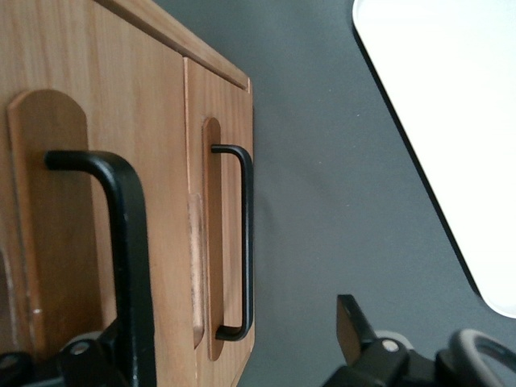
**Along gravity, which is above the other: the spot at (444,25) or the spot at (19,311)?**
The spot at (19,311) is higher.

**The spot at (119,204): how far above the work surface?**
It's 29 cm up.

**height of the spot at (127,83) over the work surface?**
It's 23 cm up.

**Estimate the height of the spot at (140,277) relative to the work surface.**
It's 28 cm up.

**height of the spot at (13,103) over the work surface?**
It's 29 cm up.

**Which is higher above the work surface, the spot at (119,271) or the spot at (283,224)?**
The spot at (119,271) is higher.

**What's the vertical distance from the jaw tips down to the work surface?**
The tips are 23 cm up.

